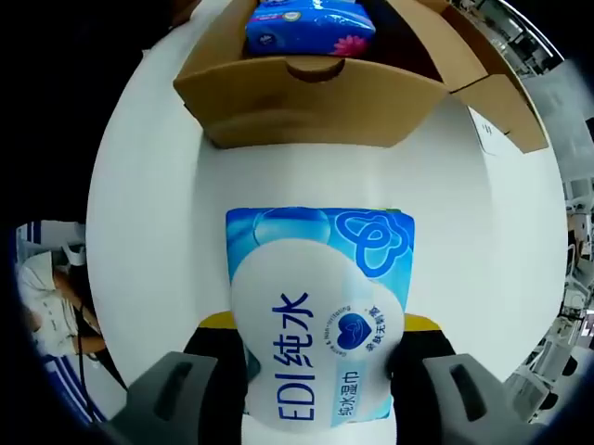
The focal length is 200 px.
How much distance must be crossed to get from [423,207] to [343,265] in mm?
131

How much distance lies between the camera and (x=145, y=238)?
0.144m

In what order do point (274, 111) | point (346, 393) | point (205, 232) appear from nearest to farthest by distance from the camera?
point (346, 393) < point (274, 111) < point (205, 232)

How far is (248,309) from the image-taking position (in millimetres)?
68

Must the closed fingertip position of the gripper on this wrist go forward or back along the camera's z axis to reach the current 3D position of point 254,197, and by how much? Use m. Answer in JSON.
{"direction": "forward", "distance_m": 0.024}

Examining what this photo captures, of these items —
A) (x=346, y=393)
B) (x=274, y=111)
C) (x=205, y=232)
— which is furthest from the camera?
(x=205, y=232)

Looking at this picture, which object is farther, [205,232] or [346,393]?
[205,232]

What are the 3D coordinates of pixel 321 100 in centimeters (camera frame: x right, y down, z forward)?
(0.7, -7.4, 9.7)

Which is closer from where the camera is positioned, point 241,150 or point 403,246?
point 403,246

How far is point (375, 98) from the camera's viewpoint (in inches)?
3.59

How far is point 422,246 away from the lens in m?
0.154

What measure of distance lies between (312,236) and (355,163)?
109 mm

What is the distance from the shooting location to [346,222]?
0.074m

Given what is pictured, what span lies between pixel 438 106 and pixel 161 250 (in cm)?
34.5

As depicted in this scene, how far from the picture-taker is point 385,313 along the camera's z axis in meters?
0.068

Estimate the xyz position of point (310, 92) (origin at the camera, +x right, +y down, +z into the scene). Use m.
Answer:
(0.000, -0.075, 0.089)

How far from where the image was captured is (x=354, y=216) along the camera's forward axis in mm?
75

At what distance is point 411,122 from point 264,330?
15.1 centimetres

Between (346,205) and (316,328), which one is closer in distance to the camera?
(316,328)

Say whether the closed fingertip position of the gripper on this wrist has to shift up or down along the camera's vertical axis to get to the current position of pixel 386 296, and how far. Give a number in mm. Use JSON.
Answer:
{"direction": "up", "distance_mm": 29}

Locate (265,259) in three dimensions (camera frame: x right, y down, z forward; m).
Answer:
(-0.016, 0.011, 0.068)

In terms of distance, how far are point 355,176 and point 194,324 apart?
0.196 metres

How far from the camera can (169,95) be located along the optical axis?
0.156 meters

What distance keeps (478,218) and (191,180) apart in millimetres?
298

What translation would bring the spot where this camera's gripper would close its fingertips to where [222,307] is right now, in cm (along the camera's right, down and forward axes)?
(-8.6, 1.3, 1.7)

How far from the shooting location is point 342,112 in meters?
0.109

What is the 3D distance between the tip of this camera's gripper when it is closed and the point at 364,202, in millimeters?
86
